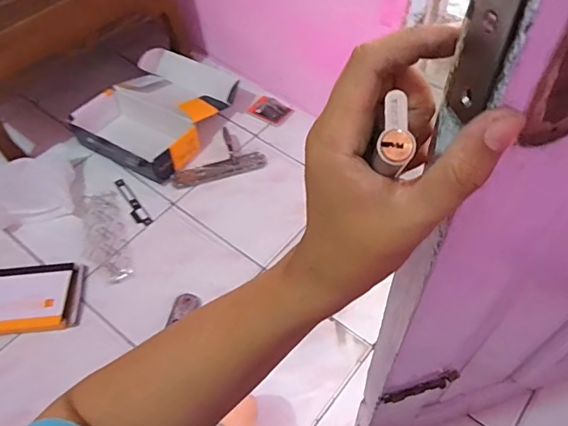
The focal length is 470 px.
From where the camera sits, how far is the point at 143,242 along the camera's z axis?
1159 millimetres

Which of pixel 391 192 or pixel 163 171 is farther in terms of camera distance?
pixel 163 171

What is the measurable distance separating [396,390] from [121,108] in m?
1.14

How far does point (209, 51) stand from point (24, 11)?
20.88 inches

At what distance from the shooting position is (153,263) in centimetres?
114.5

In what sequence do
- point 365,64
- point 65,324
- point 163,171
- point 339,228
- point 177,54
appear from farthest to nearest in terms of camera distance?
point 177,54, point 163,171, point 65,324, point 339,228, point 365,64

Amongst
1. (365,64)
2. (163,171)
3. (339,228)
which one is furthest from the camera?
(163,171)

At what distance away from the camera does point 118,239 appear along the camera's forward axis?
1.16 m

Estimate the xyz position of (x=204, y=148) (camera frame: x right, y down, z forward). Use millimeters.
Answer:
(-208, -170, 1294)

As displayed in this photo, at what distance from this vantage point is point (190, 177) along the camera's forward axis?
1.27 metres

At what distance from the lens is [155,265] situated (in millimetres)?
1147

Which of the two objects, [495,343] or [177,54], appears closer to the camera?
[495,343]

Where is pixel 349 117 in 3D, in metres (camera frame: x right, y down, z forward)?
(0.030, -0.042, 0.210)

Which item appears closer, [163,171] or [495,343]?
[495,343]

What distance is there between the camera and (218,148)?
1.29 meters

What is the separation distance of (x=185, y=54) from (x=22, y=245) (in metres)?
0.74

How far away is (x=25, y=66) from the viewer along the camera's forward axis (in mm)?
1222

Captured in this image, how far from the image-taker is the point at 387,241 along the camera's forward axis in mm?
223

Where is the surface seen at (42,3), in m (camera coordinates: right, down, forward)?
(-0.553, -0.483, 1.171)

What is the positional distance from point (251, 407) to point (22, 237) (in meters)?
0.78

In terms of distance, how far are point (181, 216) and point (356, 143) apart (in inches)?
40.33

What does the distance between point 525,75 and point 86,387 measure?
34.8 cm

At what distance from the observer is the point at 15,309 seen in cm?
106.9
